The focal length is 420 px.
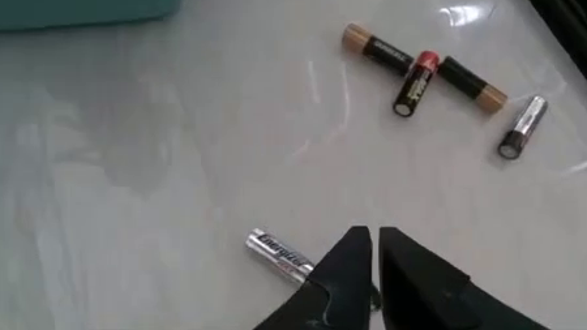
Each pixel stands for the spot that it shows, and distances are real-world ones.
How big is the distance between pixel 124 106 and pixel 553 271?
26.2cm

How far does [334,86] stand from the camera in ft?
0.881

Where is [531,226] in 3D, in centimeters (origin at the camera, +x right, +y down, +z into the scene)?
(14.3, 3.7, 24.1)

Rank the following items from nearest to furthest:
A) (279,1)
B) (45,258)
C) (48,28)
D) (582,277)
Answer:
(45,258), (582,277), (48,28), (279,1)

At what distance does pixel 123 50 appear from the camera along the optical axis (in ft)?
0.861

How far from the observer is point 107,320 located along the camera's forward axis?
0.199m

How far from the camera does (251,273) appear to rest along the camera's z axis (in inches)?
8.43

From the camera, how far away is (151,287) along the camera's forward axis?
0.207 m

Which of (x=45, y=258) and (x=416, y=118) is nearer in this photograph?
(x=45, y=258)

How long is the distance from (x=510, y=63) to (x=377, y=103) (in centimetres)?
11.3

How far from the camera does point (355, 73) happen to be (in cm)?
27.5

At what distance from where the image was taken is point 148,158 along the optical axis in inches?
9.24

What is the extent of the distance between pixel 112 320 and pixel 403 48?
23.6cm

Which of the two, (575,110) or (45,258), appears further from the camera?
(575,110)

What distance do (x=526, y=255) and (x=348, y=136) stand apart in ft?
0.408

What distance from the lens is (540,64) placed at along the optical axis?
0.298 meters

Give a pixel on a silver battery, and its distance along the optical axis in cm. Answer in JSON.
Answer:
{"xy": [281, 253], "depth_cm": 20.9}

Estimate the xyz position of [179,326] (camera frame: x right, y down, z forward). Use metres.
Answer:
(-0.053, 0.075, 0.200)
